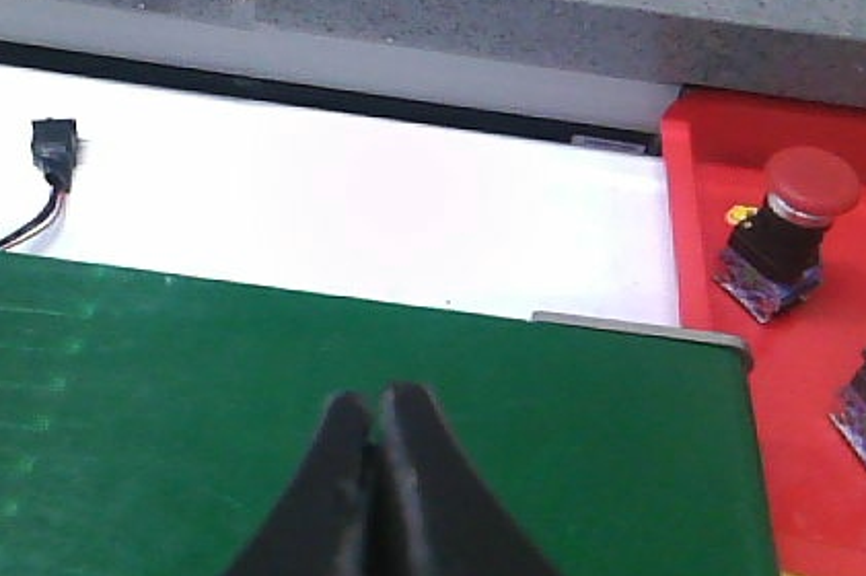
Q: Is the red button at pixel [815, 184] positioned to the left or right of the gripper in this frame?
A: right
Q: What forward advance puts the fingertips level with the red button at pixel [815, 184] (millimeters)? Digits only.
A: 287
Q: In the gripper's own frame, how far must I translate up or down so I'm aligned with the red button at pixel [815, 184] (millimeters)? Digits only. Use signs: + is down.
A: 69
